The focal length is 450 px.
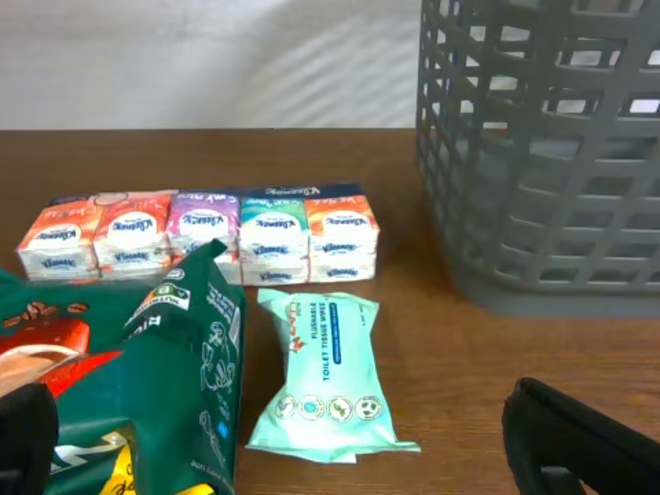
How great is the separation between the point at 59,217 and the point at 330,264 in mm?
214

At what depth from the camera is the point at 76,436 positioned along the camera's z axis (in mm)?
158

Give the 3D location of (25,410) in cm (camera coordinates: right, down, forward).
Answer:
(-5.7, 3.0, 7.7)

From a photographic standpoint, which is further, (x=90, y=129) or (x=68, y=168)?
(x=90, y=129)

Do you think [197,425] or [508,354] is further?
[508,354]

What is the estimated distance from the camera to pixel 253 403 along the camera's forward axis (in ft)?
0.90

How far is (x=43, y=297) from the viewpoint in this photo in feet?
0.82

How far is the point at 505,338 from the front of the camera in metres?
0.33

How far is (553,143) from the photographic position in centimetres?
24.9

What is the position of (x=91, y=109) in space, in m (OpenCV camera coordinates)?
(-0.330, -0.191, 0.586)

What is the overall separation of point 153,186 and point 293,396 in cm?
33.5

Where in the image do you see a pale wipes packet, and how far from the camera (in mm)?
(322, 371), 254 mm

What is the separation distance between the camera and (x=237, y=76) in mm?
568

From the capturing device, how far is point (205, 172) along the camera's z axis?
510 mm

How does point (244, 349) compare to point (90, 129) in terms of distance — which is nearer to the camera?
point (244, 349)

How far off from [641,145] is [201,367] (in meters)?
0.25

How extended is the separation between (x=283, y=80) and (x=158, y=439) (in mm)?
502

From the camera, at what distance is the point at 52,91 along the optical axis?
22.36 inches
